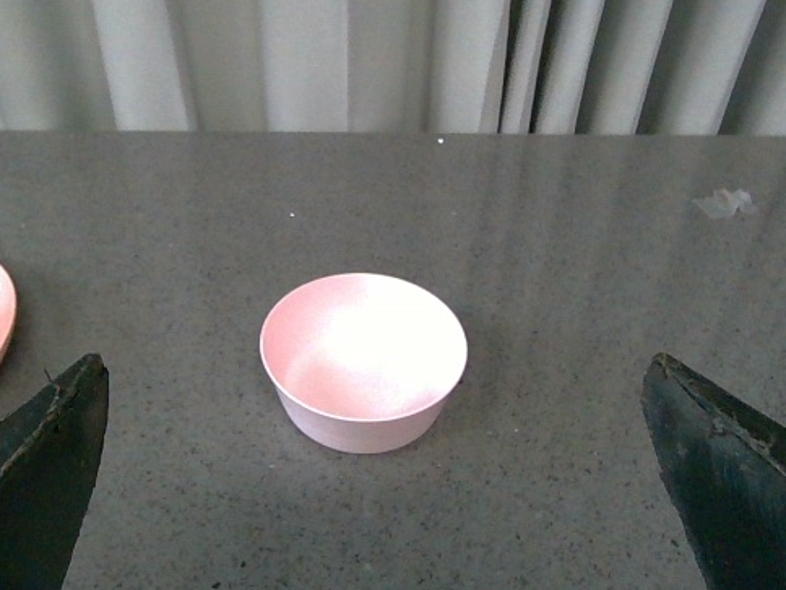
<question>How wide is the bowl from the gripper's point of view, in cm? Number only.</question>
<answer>12.0</answer>
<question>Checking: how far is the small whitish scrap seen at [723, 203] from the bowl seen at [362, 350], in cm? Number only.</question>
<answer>39.7</answer>
